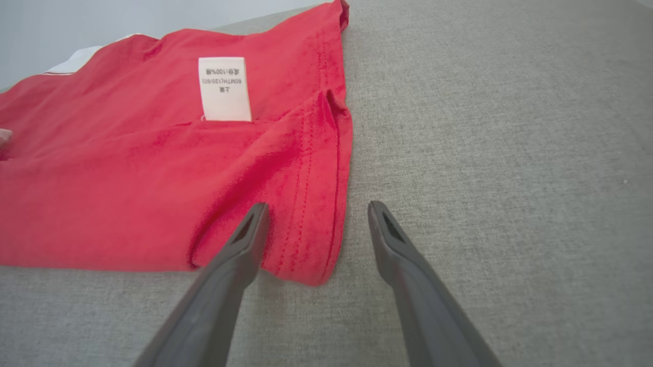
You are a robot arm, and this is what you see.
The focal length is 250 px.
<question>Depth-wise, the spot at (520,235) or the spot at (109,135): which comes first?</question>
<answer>spot at (520,235)</answer>
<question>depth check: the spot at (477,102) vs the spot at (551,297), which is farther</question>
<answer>spot at (477,102)</answer>
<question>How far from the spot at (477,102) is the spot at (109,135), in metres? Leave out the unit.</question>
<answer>0.245</answer>
